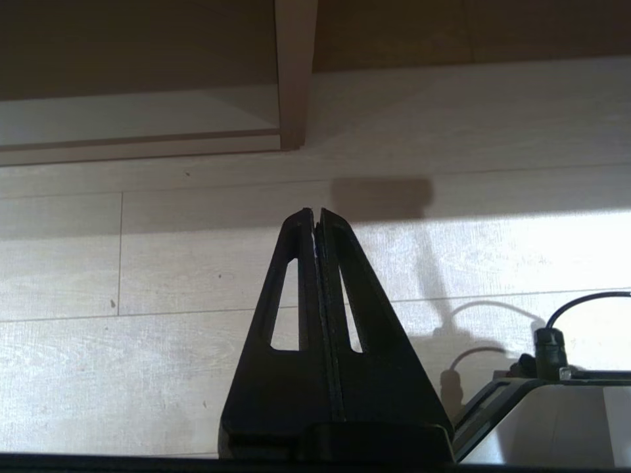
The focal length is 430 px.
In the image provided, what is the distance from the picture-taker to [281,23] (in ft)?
1.345

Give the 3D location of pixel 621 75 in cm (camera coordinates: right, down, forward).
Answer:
(50.4, -26.7, 75.2)

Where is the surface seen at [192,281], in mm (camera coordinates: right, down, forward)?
(-186, 67, 634)

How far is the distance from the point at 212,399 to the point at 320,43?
598 millimetres

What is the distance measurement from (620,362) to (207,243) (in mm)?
629

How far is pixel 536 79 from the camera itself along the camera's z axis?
0.742 m

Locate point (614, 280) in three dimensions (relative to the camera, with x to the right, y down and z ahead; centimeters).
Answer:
(44.6, 6.7, 67.8)

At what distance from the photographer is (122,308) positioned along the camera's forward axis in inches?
24.28

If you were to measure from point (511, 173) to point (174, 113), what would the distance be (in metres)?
0.528

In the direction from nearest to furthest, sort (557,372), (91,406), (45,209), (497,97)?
(557,372)
(91,406)
(45,209)
(497,97)

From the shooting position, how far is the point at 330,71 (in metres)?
0.724

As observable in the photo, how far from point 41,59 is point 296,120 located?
0.403m

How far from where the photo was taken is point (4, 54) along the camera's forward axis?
611 mm

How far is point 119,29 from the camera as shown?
0.631m

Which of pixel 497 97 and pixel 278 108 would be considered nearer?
pixel 278 108

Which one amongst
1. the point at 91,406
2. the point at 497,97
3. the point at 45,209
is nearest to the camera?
the point at 91,406

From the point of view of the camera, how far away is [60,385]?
1.923 feet

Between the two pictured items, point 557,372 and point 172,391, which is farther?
point 172,391

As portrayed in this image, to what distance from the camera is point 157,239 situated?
64.4 centimetres

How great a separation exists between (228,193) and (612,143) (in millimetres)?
618

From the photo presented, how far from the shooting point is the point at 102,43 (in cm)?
62.5

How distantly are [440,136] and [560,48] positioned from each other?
10.46 inches

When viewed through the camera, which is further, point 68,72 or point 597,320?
point 597,320
